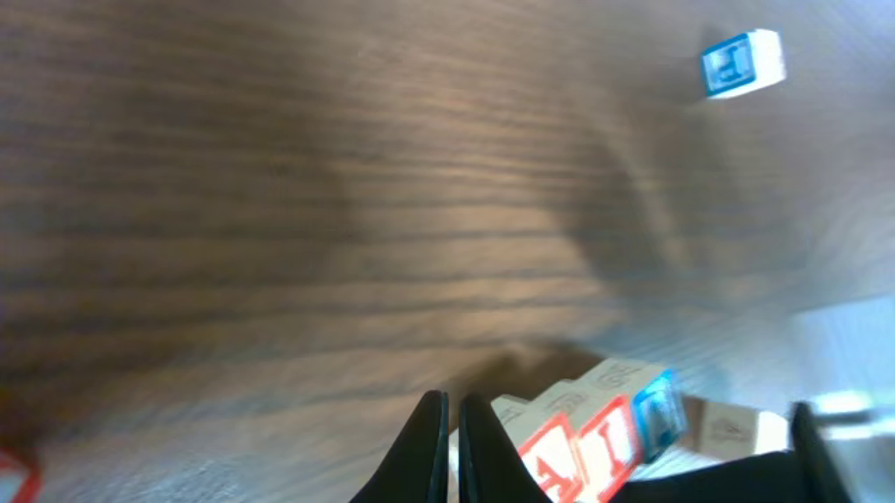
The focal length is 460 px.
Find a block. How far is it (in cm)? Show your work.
Pixel: (744, 67)
Opposite edges: (704, 77), (781, 51)
Span in pixels = √((781 - 704)² + (77 - 51)²) = 81 px
Actual span ≈ 4.7 cm
Distance from the camera = focal length · actual span / span in pixels = 460 · 4.7 / 81 = 26.7 cm
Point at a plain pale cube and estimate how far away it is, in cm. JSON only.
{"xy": [744, 432], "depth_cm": 23.1}
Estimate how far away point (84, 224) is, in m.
0.11
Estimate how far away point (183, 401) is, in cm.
11.5
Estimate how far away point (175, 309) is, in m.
0.12
